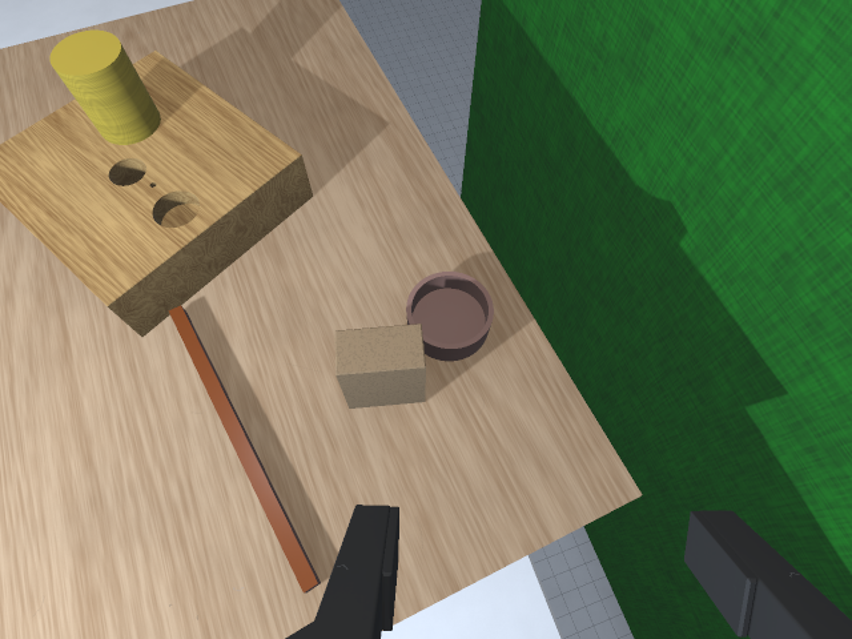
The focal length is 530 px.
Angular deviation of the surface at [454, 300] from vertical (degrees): 90
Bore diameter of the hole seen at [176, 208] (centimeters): 3.5
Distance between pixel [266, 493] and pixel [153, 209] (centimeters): 22.5
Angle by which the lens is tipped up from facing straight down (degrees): 27
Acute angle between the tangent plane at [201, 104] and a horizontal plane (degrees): 0
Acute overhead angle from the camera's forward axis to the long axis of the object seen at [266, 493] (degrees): 34
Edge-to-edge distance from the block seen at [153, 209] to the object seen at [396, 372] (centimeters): 13.7
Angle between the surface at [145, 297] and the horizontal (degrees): 90
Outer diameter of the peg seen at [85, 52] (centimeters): 4.8
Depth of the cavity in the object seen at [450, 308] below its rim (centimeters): 1.9
